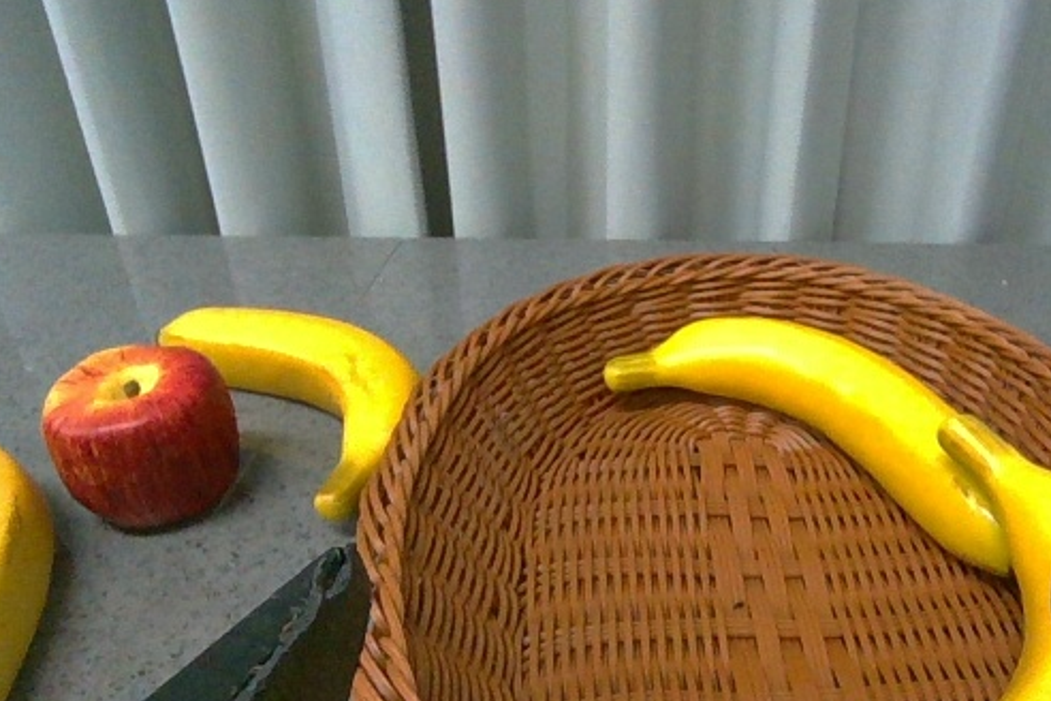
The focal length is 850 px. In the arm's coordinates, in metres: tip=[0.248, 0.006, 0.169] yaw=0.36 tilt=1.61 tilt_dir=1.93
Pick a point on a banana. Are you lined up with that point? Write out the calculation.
Banana: at (306, 372)
Where the gripper would land, going straight down: below the image
Gap right in the image ≈ -0.156 m
Gap up in the image ≈ 0.275 m
Image right, in the arm's axes = (cos(yaw), sin(yaw)) = (cos(0.36), sin(0.36)) = (0.936, 0.352)
Image up, in the arm's axes = (-sin(yaw), cos(yaw)) = (-0.352, 0.936)
Move = gap right × image right + gap up × image up = -0.156 × (0.936, 0.352) + 0.275 × (-0.352, 0.936) = (-0.243, 0.202) m
Target = tip + move = (0.248, 0.006) + (-0.243, 0.202) = (0.005, 0.208) m
Distance to move = √((-0.243)² + 0.202²) = 0.316 m
Lined up (within 0.02 m)? 0.316 ≥ 0.02, so no
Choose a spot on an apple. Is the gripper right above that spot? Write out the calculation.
Apple: at (142, 437)
Where the gripper would land, going straight down: below the image
Gap right in the image ≈ -0.189 m
Gap up in the image ≈ 0.192 m
Image right, in the arm's axes = (cos(yaw), sin(yaw)) = (cos(0.36), sin(0.36)) = (0.936, 0.352)
Image up, in the arm's axes = (-sin(yaw), cos(yaw)) = (-0.352, 0.936)
Move = gap right × image right + gap up × image up = -0.189 × (0.936, 0.352) + 0.192 × (-0.352, 0.936) = (-0.244, 0.113) m
Target = tip + move = (0.248, 0.006) + (-0.244, 0.113) = (0.004, 0.119) m
Distance to move = √((-0.244)² + 0.113²) = 0.269 m
Lined up (within 0.02 m)? 0.269 ≥ 0.02, so no
